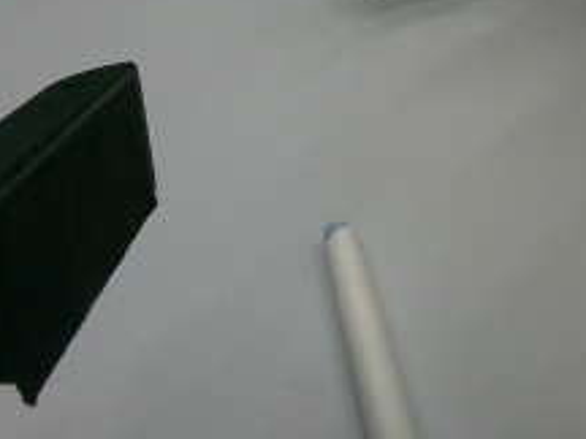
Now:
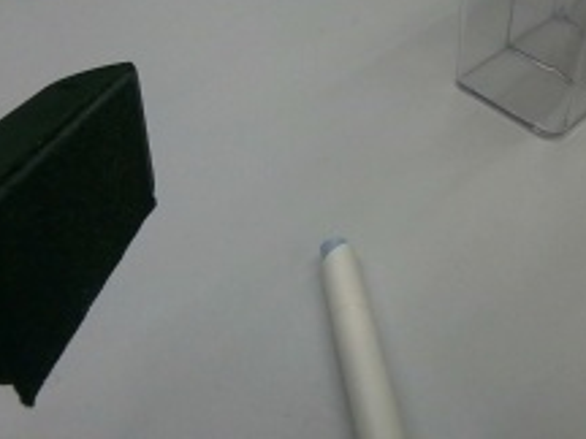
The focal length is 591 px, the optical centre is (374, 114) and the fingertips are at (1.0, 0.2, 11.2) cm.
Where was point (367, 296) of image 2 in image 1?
[369, 277]
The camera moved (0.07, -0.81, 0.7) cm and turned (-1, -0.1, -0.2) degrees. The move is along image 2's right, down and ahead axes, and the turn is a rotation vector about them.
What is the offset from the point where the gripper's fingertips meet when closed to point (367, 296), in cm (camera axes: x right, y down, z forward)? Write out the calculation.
Same point in image 1: (369, 277)
Lens distortion: small
Without the rotation = (369, 277) rotated by (1, 0.1, 0.2) degrees = (370, 266)
Shift in y = 266 - 296 = -30 px
Pixels from centre = 266 - 114 = 152 px
Depth = (focal length * move down - pixels from centre * move ahead) / shift = (591 * (-0.81) - 152 * 0.7) / (-30) = (-478.71 - 106.4) / (-30) = -585.11 / (-30) = 19.5 cm
Right of the camera = (x - centre x) * depth / focal length = (367 - 374) * 19.5 / 591 = -0.2 cm
Down from the camera = (y - centre y) * depth / focal length = (296 - 114) * 19.5 / 591 = 6.0 cm
From the fingertips = (right, down, depth) - fingertips = (-0.2, 6.0, 19.5) - (1.0, 0.2, 11.2) = (-1.2, 5.8, 8.3) cm
Would the fingertips close on that exact spot? no
